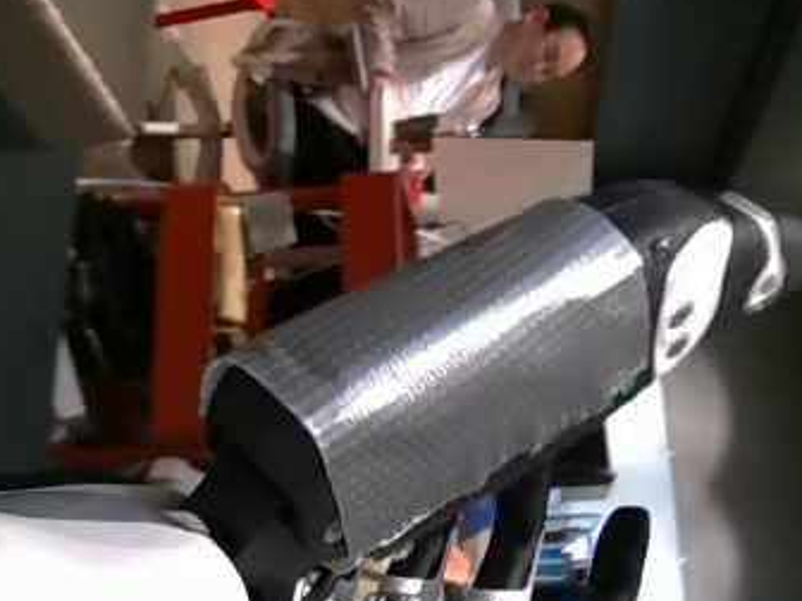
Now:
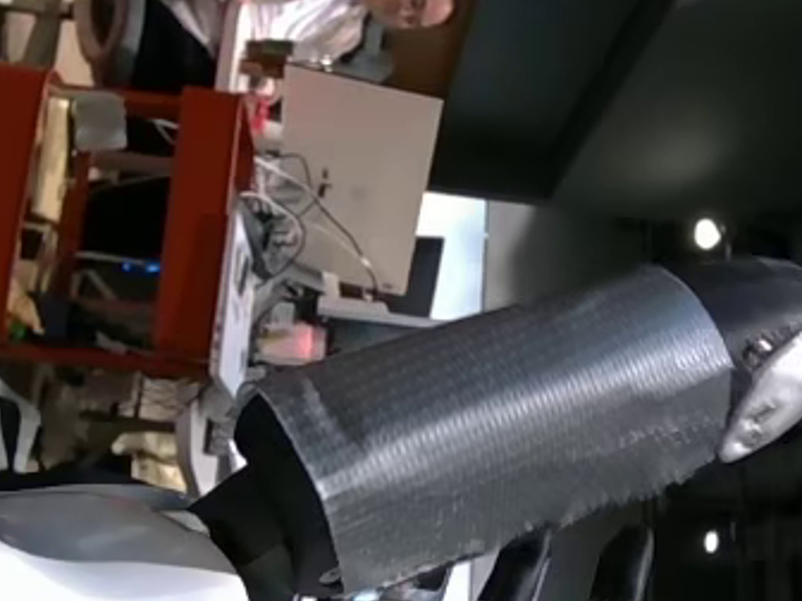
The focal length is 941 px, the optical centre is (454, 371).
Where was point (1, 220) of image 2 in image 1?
[193, 328]
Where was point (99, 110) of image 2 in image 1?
[268, 212]
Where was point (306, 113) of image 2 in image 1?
[459, 180]
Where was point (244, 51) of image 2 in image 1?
[392, 132]
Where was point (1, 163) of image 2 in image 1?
[186, 275]
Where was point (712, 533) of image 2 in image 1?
out of view
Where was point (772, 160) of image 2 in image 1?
out of view
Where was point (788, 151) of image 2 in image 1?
out of view
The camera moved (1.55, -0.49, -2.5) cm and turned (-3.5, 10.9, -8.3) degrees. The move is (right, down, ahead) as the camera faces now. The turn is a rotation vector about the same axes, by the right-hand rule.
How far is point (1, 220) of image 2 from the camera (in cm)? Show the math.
Match in image 1: (193, 328)
Lens distortion: small
Without the rotation = (193, 328) rotated by (3.5, -10.9, 8.3) degrees = (-1, 211)
Disparity in y = 211 - 220 = -9 px, too small to triangulate
Estimated depth ≈ 125.1 cm
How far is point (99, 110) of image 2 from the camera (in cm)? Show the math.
Match in image 1: (268, 212)
Lens distortion: small
Without the rotation = (268, 212) rotated by (3.5, -10.9, 8.3) degrees = (101, 101)
Disparity in y = 101 - 110 = -9 px, too small to triangulate
Estimated depth ≈ 144.1 cm
